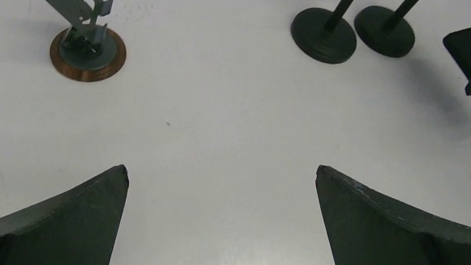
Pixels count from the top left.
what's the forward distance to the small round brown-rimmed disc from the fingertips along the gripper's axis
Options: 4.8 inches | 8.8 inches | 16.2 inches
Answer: 8.8 inches
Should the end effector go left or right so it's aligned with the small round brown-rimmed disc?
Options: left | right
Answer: left
